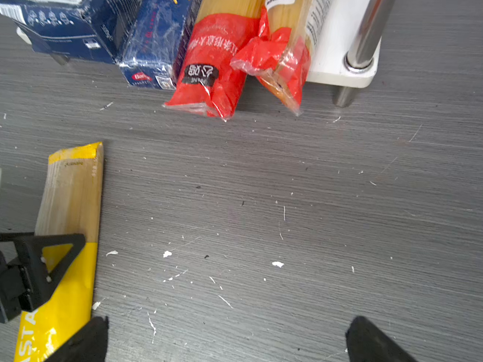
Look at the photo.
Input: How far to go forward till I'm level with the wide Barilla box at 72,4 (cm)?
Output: Roughly 25.6 cm
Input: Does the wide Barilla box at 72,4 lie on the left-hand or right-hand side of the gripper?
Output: Left
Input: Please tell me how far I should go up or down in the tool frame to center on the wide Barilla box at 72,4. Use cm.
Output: Up 13.1 cm
